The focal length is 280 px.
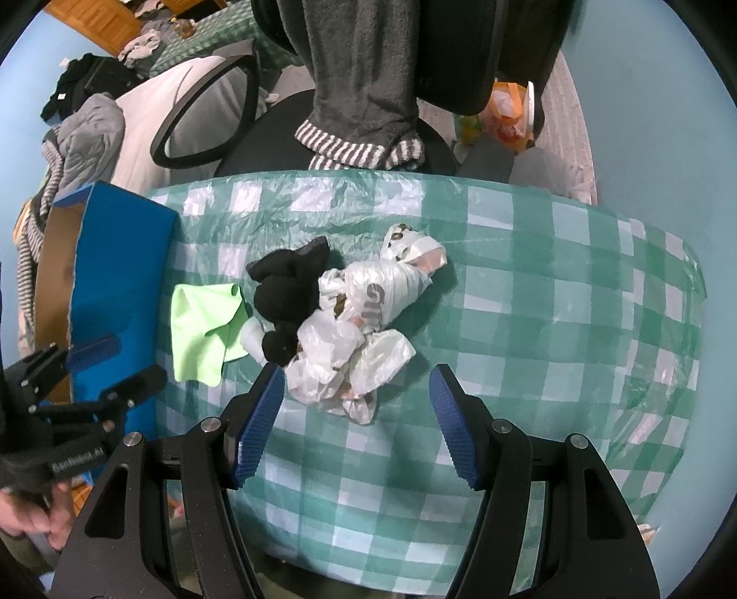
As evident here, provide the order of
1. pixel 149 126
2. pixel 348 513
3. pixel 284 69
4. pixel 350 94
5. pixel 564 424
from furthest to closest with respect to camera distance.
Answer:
pixel 284 69
pixel 149 126
pixel 350 94
pixel 348 513
pixel 564 424

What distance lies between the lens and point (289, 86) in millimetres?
1103

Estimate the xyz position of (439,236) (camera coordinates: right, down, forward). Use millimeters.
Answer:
(59, -44, 195)

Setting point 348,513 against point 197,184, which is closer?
point 348,513

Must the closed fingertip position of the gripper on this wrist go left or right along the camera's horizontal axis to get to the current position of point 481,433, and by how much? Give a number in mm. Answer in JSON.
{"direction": "right", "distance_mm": 36}

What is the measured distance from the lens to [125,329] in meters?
0.21

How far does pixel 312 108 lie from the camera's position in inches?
19.38

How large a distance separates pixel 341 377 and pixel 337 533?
168mm

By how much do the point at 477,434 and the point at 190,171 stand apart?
109.0cm

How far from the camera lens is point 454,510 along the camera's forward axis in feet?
0.57

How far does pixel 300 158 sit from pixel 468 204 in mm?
401

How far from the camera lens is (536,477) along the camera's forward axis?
0.06m

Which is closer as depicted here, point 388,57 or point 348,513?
point 348,513

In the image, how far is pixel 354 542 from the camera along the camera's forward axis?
0.624 ft

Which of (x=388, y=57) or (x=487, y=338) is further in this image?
(x=388, y=57)

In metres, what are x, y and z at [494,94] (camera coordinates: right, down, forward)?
(0.347, -0.514, 0.519)

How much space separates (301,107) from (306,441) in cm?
60.2

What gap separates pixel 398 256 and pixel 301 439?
162mm

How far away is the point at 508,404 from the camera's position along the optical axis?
17.4cm

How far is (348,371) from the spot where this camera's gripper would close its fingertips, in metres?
0.05

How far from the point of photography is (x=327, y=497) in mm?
200

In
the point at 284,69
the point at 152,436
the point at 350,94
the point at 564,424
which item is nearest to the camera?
the point at 564,424

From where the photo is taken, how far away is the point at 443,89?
0.31 metres

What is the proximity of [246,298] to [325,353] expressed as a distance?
0.10 meters

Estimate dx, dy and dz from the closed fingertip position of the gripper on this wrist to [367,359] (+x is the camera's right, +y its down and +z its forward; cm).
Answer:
(0.6, 0.2, 4.3)

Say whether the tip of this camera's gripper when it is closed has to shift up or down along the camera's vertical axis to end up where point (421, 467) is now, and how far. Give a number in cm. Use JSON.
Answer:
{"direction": "down", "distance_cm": 9.3}

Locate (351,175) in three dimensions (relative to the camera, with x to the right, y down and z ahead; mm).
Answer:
(-4, -98, 214)
